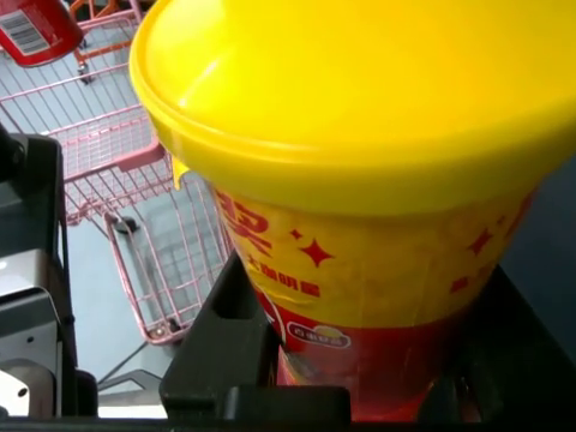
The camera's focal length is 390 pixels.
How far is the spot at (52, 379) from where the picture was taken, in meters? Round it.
0.40 meters
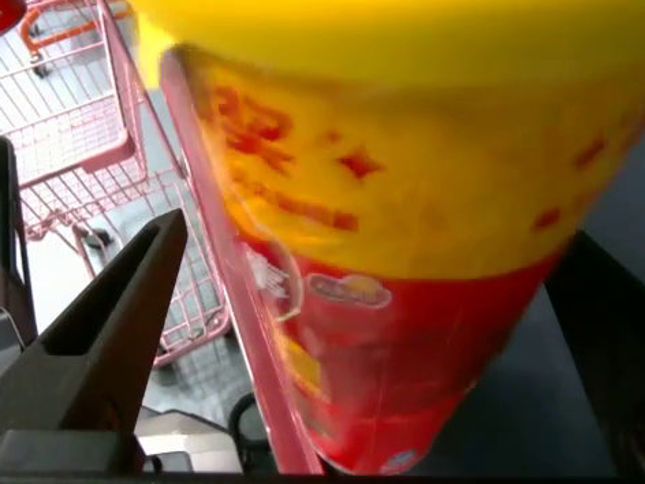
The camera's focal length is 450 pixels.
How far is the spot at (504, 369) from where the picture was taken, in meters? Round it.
0.21 meters
